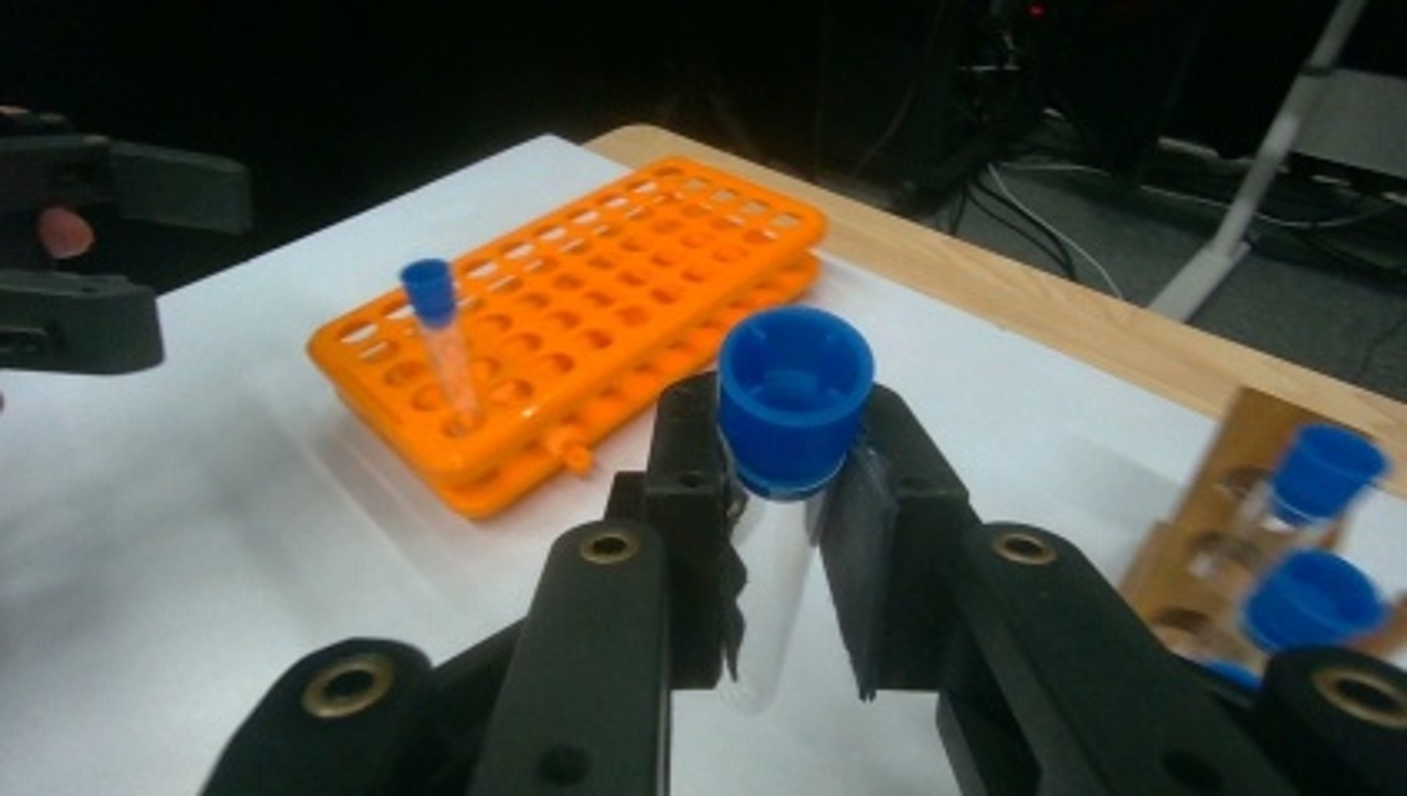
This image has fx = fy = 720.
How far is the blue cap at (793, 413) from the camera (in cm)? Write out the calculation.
True size: about 2.1 cm
Edges: (790, 496), (799, 307)
Apparent size = sqrt((799 - 790)^2 + (496 - 307)^2) = 189 px
Depth = focal length * true size / apparent size = 720 * 2.1 / 189 = 8.0 cm
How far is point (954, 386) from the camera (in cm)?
35.5
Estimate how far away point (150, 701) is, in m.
0.255
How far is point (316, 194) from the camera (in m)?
1.042
